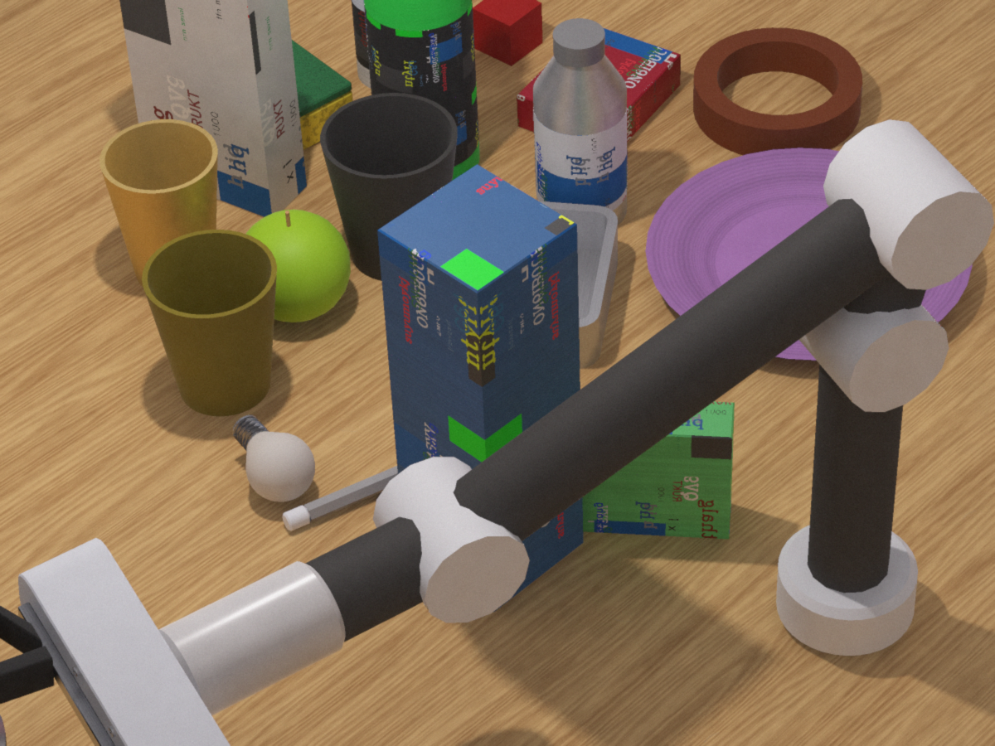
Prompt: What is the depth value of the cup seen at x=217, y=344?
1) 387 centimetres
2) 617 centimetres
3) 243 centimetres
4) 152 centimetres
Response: 4

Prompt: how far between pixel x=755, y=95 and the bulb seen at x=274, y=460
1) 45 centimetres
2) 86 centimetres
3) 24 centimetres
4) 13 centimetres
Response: 1

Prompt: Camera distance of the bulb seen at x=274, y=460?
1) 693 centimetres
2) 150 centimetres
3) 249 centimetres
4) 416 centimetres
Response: 2

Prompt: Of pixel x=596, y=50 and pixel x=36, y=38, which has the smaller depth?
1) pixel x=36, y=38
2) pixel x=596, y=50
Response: 2

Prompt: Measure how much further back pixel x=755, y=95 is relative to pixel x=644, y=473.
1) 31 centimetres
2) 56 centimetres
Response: 1

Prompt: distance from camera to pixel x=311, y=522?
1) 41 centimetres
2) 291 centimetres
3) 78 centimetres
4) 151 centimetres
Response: 4

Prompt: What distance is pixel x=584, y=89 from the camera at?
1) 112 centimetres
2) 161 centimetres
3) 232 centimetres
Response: 2

